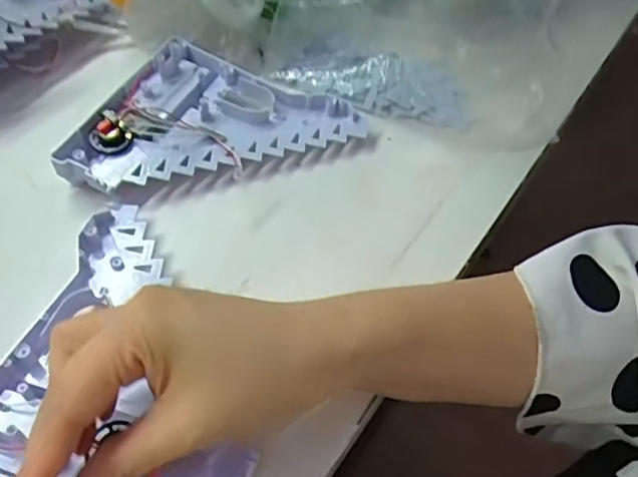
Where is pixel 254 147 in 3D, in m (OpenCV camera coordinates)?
(-0.042, -0.059, 0.374)

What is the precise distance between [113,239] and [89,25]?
0.211 meters

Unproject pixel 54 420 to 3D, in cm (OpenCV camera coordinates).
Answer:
(-9.4, 6.5, 20.5)

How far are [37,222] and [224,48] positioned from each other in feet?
0.599

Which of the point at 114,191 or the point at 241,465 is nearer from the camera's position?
the point at 241,465

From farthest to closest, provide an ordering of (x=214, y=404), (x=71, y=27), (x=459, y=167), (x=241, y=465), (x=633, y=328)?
(x=71, y=27)
(x=459, y=167)
(x=633, y=328)
(x=241, y=465)
(x=214, y=404)

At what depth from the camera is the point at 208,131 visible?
379 millimetres

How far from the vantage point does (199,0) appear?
0.405m

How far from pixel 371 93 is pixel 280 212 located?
0.383 feet

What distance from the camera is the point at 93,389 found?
20.6 centimetres

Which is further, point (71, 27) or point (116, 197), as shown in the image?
point (71, 27)

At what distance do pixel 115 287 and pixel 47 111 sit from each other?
177mm

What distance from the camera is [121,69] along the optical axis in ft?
1.432

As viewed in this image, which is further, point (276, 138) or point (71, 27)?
point (71, 27)

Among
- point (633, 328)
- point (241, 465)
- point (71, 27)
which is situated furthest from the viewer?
point (71, 27)

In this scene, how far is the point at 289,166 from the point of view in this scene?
38.3 cm

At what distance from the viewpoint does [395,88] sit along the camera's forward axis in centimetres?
40.7

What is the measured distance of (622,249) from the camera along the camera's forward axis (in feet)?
1.052

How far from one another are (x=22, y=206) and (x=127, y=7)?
0.167 m

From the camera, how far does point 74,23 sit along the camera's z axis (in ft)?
1.447

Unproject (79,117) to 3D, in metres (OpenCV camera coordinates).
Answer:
(-0.171, -0.086, 0.412)

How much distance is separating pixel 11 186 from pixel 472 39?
32.7 cm

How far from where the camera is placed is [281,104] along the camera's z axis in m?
0.402
